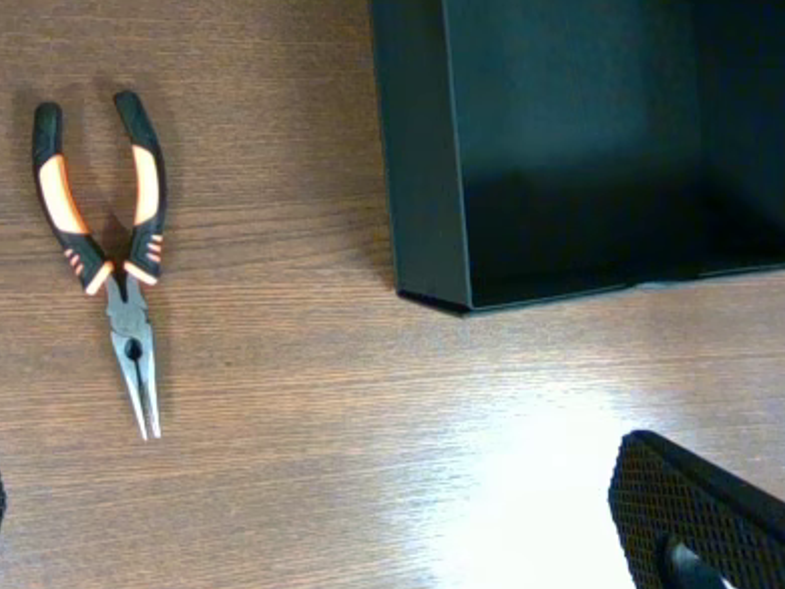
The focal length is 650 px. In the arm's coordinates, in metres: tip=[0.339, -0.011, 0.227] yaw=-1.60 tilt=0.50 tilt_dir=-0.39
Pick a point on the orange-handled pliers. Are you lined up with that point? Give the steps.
Orange-handled pliers: pixel (93, 266)
Where the gripper would land: (219, 307)
Gap right in the picture ≈ -0.059 m
Gap up in the picture ≈ 0.021 m
Picture right, in the arm's axes = (cos(yaw), sin(yaw)) = (cos(-1.60), sin(-1.60)) = (-0.029, -1.000)
Picture up, in the arm's axes = (-sin(yaw), cos(yaw)) = (1.000, -0.029)
Move = gap right · picture right + gap up · picture up = -0.059 · (-0.029, -1.000) + 0.021 · (1.000, -0.029) = (0.023, 0.058) m
Target = tip + move = (0.339, -0.011) + (0.023, 0.058) = (0.362, 0.047) m
Distance to move = √(0.023² + 0.058²) = 0.062 m
Lined up (within 0.02 m)? 0.062 ≥ 0.02, so no
